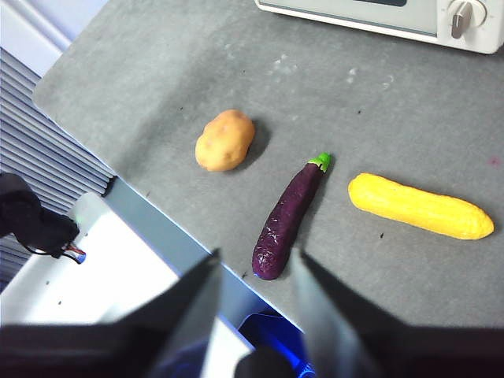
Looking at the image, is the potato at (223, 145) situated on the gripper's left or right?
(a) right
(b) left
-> (b) left
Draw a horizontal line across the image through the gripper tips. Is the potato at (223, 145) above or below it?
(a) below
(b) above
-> (b) above
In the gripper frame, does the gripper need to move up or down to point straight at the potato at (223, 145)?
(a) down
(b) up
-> (a) down
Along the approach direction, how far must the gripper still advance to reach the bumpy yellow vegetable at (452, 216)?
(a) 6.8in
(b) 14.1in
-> (a) 6.8in
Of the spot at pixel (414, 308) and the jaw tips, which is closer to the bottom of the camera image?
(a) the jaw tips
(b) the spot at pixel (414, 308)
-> (b) the spot at pixel (414, 308)
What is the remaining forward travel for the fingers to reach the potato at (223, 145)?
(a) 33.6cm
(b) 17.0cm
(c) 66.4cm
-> (a) 33.6cm
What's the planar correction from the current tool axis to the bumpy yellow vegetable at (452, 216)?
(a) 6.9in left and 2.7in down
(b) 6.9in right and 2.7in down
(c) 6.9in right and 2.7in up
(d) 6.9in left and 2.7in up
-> (b) 6.9in right and 2.7in down
